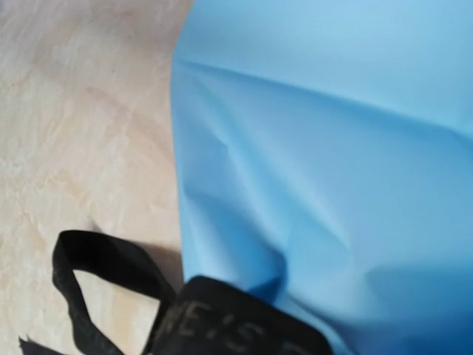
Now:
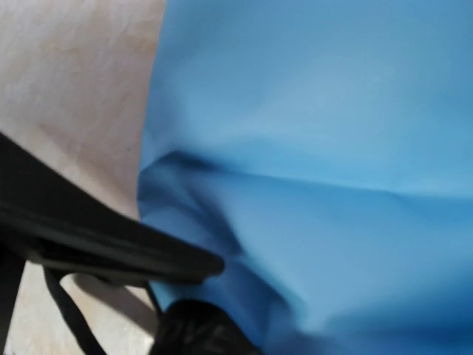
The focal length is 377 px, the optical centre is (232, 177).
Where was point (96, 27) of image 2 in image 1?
out of view
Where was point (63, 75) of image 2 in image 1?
[115, 39]
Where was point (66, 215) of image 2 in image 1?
moved
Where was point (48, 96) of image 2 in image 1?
[98, 60]
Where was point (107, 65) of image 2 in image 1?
[165, 31]
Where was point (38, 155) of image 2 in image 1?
[85, 121]
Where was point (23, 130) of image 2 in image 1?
[69, 93]
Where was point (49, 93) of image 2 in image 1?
[99, 57]
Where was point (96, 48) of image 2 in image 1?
[153, 12]
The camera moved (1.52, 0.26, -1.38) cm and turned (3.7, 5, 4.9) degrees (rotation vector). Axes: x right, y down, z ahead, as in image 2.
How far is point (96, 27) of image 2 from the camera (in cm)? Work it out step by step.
Match in image 1: out of view, so can't triangulate
Depth ≈ 26.8 cm
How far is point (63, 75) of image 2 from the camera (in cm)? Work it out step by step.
Match in image 1: (115, 39)
Lens distortion: too large to triangulate
Depth ≈ 27.3 cm
